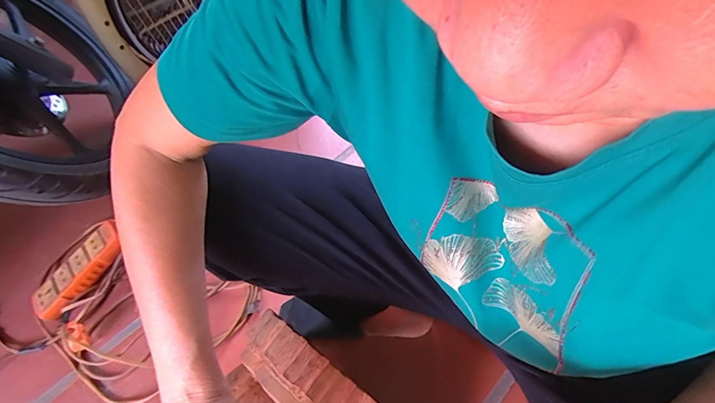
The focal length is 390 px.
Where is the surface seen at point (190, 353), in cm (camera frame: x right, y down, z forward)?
(-12.9, 11.8, 29.8)

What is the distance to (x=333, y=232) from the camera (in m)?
0.408

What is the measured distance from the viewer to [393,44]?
21.5cm

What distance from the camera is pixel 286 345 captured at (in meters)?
0.430

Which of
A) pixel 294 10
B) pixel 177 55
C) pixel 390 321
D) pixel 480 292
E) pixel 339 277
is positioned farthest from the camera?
pixel 390 321

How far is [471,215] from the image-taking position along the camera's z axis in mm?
269

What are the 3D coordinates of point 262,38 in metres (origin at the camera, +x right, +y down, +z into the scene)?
(-0.058, -0.099, 0.235)

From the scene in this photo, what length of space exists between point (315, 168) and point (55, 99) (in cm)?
66.2

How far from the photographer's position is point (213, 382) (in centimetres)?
30.0

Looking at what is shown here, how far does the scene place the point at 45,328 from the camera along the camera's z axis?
0.660m

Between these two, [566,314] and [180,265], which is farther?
[180,265]

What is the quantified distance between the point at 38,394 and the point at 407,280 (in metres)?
0.636

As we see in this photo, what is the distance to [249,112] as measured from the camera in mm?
281

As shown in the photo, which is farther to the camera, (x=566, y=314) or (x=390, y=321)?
(x=390, y=321)

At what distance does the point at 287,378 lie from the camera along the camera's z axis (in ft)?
1.345

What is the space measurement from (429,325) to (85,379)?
55.3 centimetres

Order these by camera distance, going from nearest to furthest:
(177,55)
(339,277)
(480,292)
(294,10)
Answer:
(294,10), (177,55), (480,292), (339,277)

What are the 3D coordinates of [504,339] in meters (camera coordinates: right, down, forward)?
(0.117, 0.110, 0.308)

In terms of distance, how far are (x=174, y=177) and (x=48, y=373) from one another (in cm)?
56.7

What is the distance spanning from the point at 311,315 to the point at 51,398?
0.435 meters

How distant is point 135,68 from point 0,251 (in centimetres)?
53.7

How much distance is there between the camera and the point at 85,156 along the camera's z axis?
70.4cm

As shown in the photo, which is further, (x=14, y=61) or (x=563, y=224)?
(x=14, y=61)
